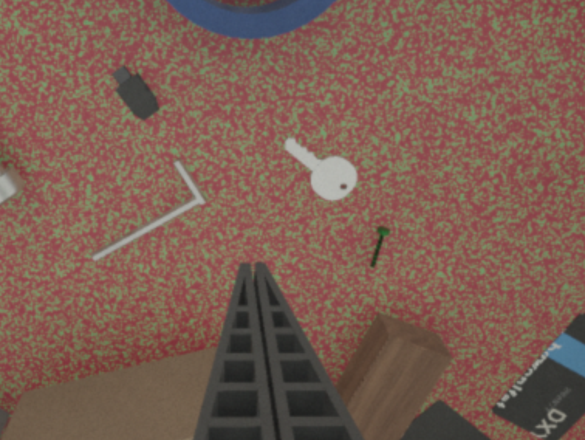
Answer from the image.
(1) What's farther from the viewpoint: the plug located at <135, 93> or the bolt located at <381, 233>?
Solution: bolt
(2) How far is the hex key located at <160, 219> from me, looking through this camera? Give it in mm. Just the number.
Solution: 328
(3) Which one is farther, camera-wise: point <406, 307> or point <160, 436>?
Solution: point <406, 307>
